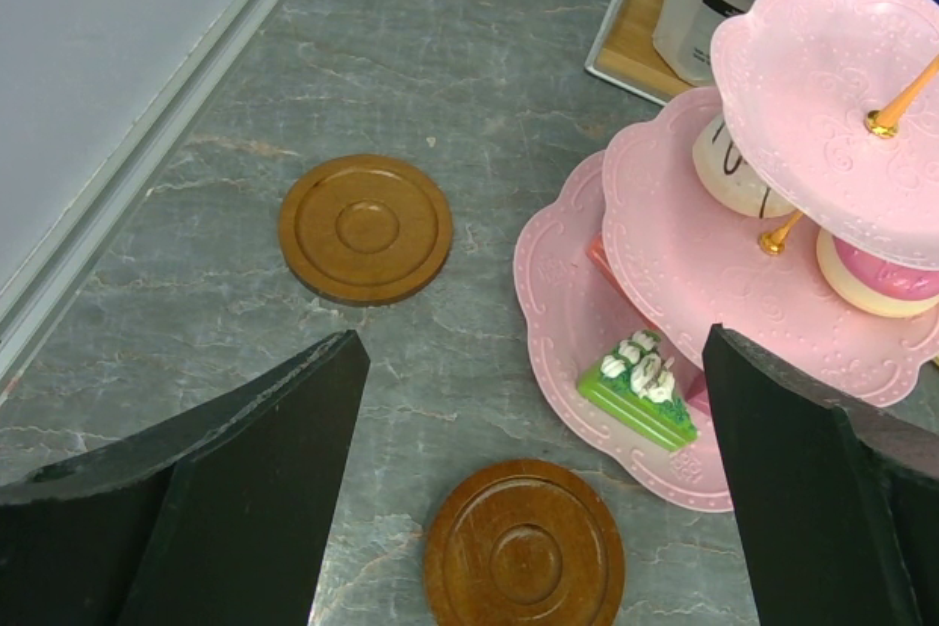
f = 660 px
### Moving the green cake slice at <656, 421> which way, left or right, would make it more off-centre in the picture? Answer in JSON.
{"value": "right"}

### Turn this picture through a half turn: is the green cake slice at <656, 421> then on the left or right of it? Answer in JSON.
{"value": "left"}

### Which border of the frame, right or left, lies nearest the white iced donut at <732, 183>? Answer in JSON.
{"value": "right"}

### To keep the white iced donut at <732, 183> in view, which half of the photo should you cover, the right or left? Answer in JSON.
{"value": "left"}

